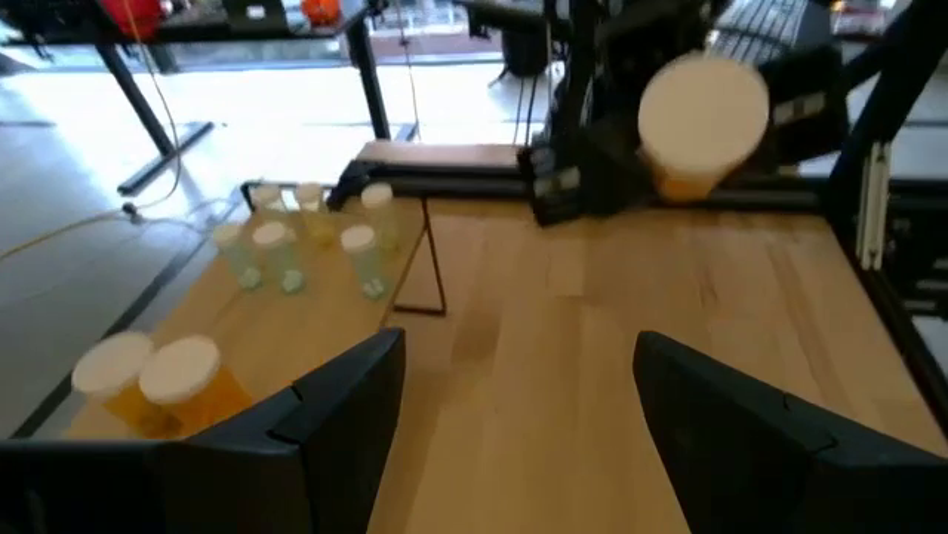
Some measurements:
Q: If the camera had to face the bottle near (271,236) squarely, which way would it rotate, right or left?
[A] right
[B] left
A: B
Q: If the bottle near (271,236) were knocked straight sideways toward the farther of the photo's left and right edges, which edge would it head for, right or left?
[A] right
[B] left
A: A
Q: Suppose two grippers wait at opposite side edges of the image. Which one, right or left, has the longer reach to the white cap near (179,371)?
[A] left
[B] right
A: B
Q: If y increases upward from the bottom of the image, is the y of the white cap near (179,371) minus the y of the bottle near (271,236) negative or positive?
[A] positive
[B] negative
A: B
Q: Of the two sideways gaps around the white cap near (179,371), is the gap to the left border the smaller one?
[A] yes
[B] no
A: A
